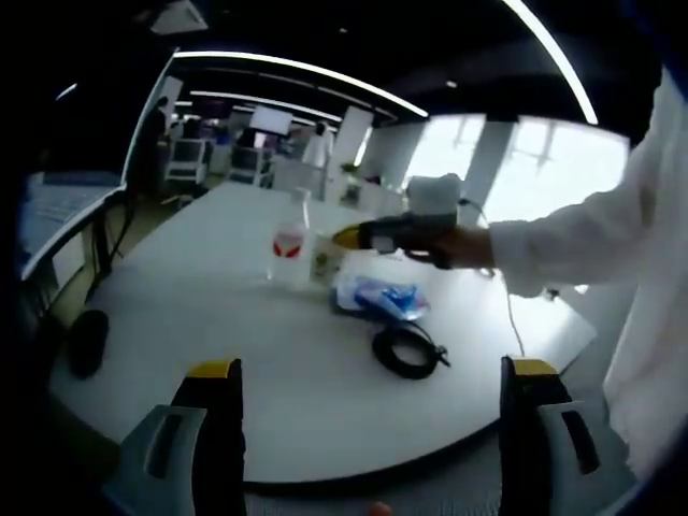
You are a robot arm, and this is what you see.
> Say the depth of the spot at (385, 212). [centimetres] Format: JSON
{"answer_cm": 190.2}
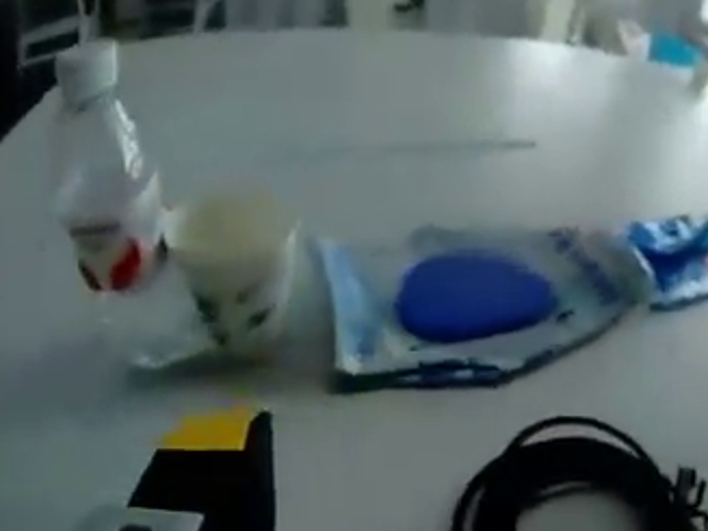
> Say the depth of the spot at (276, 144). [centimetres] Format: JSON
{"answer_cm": 47.9}
